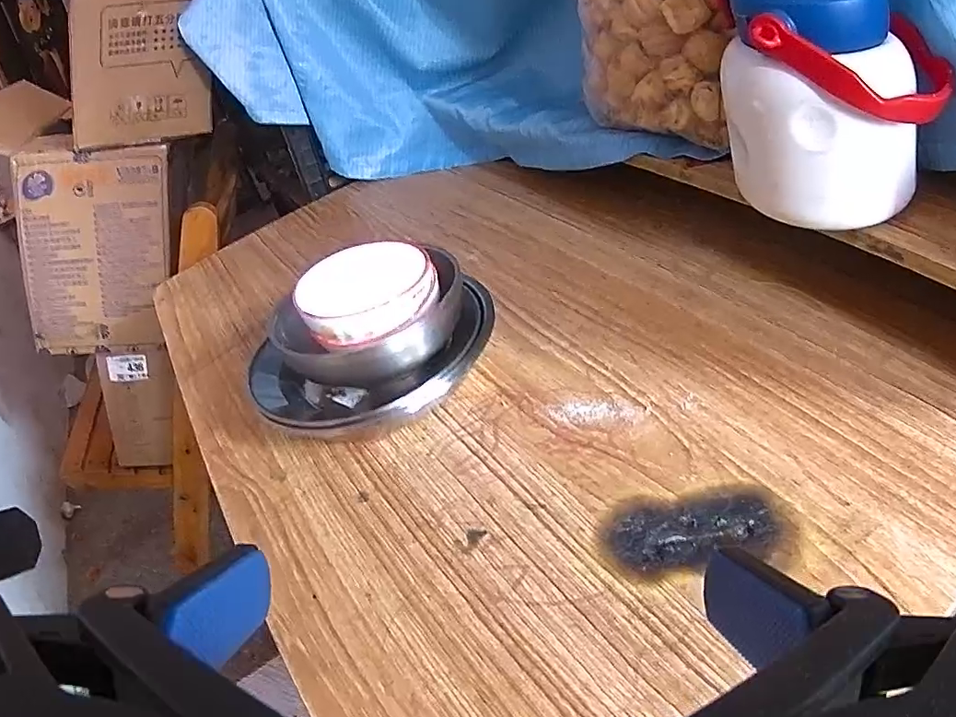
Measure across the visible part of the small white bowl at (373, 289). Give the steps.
Physical span: about 8.2 cm
Opposite edges: (304, 322), (429, 259)
Apparent span = sqrt((429 - 304)^2 + (322 - 259)^2) = 140 px
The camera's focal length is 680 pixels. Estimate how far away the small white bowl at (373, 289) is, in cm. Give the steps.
Distance = focal length * physical span / apparent span = 680 * 8.2 / 140 = 39.8 cm
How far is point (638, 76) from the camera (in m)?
0.417
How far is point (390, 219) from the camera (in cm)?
62.0
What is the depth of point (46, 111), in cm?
77.8
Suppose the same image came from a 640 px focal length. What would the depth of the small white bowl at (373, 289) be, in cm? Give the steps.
Distance = focal length * physical span / apparent span = 640 * 8.2 / 140 = 37.5 cm
